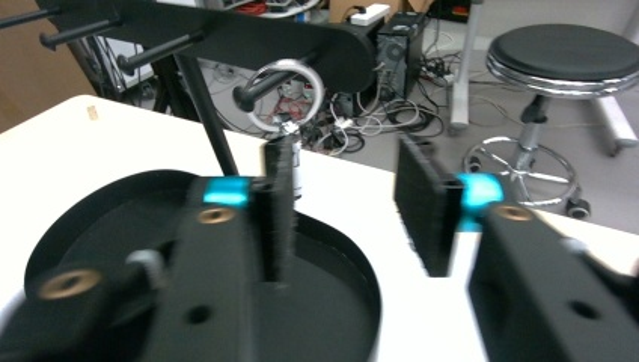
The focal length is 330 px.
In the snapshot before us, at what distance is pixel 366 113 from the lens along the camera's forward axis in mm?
1581

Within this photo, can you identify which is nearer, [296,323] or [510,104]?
[296,323]

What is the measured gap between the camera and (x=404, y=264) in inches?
10.03

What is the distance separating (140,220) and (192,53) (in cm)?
20.6

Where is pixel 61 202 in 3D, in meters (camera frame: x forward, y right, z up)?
(0.353, -0.280, -0.023)

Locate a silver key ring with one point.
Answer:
(282, 128)

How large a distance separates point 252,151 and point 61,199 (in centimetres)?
21.5

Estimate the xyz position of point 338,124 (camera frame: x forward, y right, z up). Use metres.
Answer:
(1.456, 0.089, 0.256)

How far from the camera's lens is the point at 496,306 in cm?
6.8

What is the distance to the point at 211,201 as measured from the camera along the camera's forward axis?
0.09m

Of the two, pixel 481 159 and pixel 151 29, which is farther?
pixel 481 159

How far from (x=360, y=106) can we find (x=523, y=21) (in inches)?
34.31

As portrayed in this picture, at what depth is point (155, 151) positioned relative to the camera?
407mm

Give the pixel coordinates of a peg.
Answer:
(259, 89)

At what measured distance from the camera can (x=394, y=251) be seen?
26.5cm

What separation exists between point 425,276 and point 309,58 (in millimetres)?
188

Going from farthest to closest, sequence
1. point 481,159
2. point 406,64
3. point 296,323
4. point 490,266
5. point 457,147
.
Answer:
point 406,64 → point 457,147 → point 481,159 → point 296,323 → point 490,266

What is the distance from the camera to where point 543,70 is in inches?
26.58

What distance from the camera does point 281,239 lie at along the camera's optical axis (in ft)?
0.30
